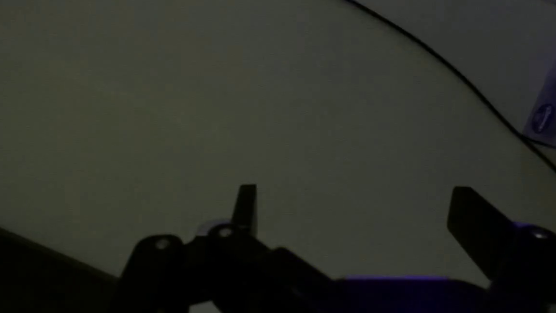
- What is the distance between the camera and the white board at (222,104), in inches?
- I'd say 16 inches.
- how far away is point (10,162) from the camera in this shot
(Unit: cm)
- Point (10,162) sits about 43 centimeters away.
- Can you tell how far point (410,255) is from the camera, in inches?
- It's about 17 inches away.
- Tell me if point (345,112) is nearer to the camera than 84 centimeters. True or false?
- true
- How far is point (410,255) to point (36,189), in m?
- It's about 0.46 meters.
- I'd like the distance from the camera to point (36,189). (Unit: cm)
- 44 centimeters from the camera.
